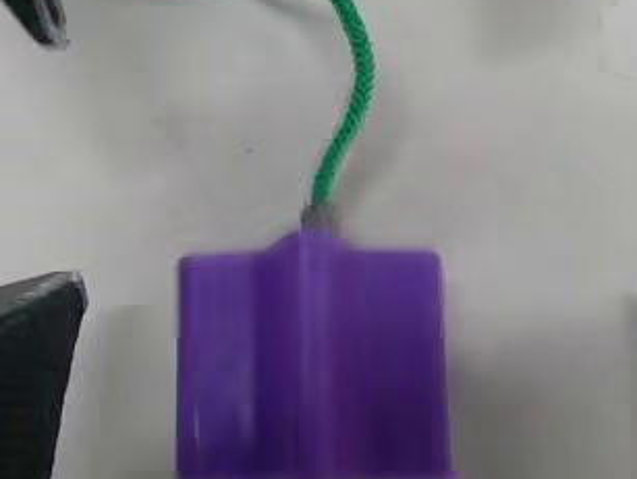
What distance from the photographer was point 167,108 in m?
0.12

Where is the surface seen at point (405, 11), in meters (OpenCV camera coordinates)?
(0.014, -0.036, 0.128)

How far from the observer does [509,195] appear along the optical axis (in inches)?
4.67

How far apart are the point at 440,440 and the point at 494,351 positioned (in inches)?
0.97

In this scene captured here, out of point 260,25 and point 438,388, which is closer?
point 438,388

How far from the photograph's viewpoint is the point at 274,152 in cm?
12.2

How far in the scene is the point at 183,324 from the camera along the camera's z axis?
97 millimetres

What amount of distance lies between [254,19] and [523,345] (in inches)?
2.56

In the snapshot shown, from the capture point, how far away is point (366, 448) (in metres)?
0.09

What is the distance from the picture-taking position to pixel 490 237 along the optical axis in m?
0.12

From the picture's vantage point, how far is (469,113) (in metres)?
0.12

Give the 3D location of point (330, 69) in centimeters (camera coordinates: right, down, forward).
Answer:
(0.2, -2.6, 12.6)

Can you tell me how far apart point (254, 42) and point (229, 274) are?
0.153 ft

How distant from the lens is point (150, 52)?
12.8 centimetres

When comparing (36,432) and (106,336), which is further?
(106,336)

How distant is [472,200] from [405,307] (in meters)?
0.03
